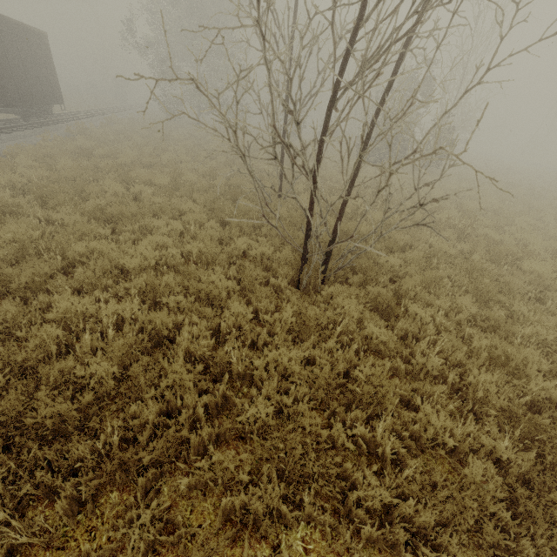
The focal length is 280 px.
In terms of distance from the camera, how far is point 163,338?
13.8ft

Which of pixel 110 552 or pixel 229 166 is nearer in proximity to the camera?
pixel 110 552

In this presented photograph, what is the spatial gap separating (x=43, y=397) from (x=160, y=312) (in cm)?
155

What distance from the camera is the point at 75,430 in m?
2.95

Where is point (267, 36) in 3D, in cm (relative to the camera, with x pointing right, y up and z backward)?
(-32, 709, -817)

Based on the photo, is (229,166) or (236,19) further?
(236,19)

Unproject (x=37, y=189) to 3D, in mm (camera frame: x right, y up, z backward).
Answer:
(-6433, 2385, -7445)

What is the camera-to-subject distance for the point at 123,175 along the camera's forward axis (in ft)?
32.4

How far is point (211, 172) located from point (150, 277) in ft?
28.4

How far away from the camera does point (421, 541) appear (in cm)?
237

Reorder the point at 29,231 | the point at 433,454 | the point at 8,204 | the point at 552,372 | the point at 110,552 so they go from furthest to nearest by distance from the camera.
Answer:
the point at 8,204 > the point at 29,231 > the point at 552,372 > the point at 433,454 > the point at 110,552

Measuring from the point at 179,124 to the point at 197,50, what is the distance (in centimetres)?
739

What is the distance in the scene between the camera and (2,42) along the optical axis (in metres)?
13.0

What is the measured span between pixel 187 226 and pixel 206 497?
573cm

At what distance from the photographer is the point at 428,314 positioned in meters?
5.06

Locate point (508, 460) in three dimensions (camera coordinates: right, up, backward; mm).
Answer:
(2609, -2066, -3156)

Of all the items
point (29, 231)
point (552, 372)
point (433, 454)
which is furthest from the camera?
point (29, 231)

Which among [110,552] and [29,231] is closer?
[110,552]

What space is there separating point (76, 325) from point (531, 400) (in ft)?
21.2

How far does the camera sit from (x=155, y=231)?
6699 mm
